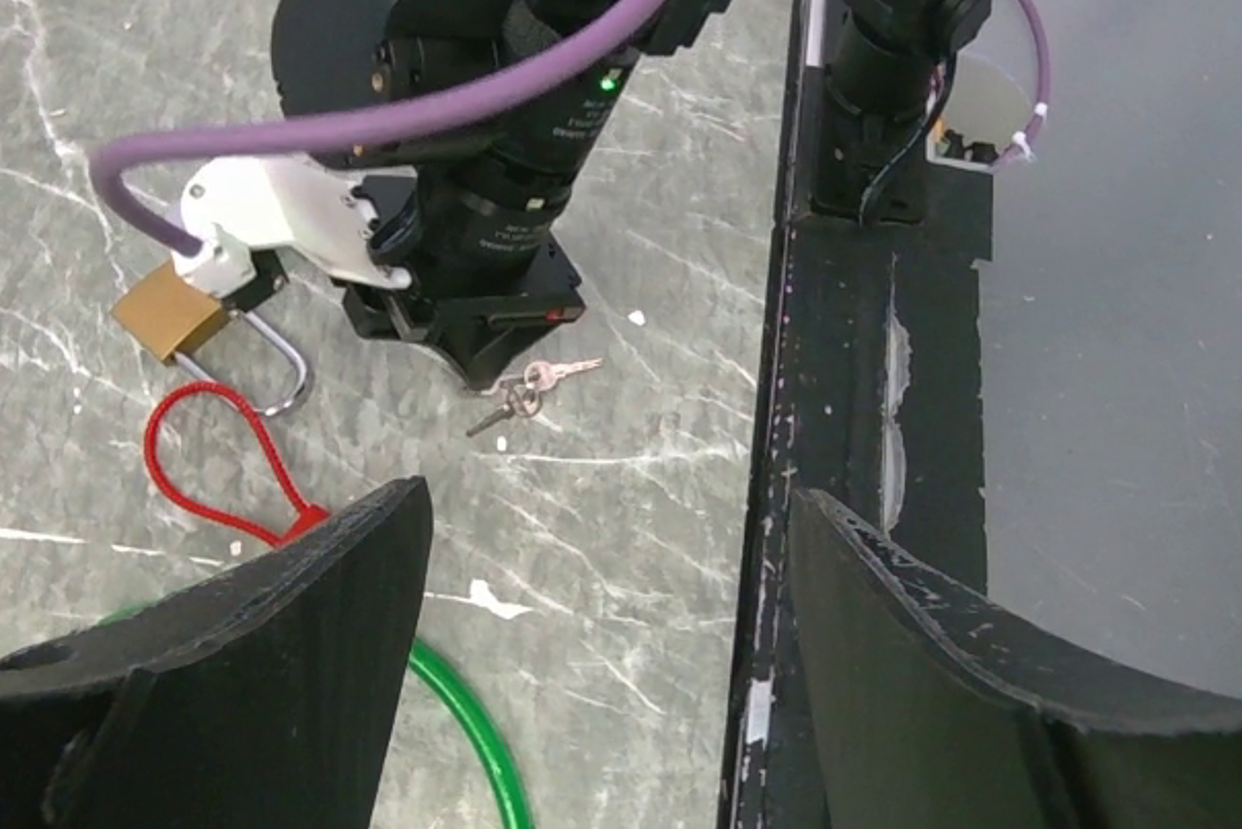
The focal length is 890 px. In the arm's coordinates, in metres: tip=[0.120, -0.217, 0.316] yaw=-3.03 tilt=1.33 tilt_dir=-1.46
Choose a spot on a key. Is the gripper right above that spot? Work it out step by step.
Key: pixel (541, 375)
Going straight down, the gripper lands at: (607, 712)
Gap right in the image ≈ -0.043 m
Gap up in the image ≈ 0.175 m
Image right, in the arm's axes = (cos(yaw), sin(yaw)) = (cos(-3.03), sin(-3.03)) = (-0.994, -0.111)
Image up, in the arm's axes = (-sin(yaw), cos(yaw)) = (0.111, -0.994)
Move = gap right × image right + gap up × image up = -0.043 × (-0.994, -0.111) + 0.175 × (0.111, -0.994) = (0.062, -0.169) m
New position = tip + move = (0.120, -0.217) + (0.062, -0.169) = (0.182, -0.386) m
Distance to move = √(0.062² + (-0.169)²) = 0.180 m
Lined up (within 0.02 m)? 0.180 ≥ 0.02, so no
